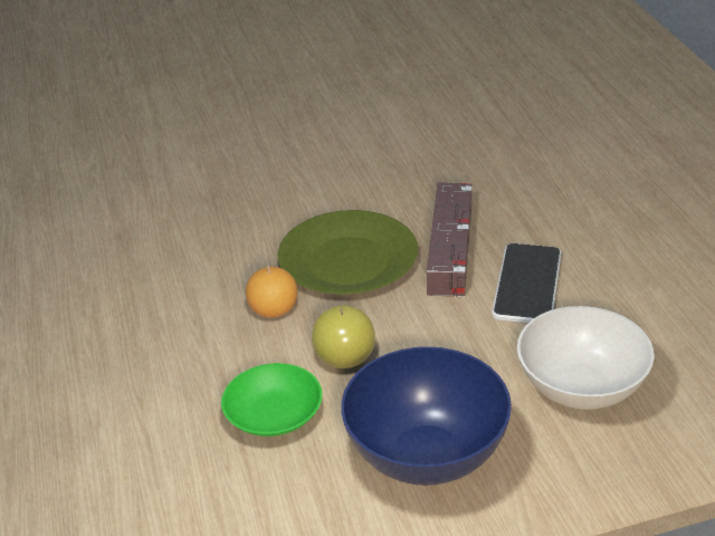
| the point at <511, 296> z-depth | 1.36m |
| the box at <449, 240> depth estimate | 1.40m |
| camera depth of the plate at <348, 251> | 1.45m |
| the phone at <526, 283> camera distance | 1.38m |
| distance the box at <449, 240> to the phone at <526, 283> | 0.11m |
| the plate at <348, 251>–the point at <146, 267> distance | 0.26m |
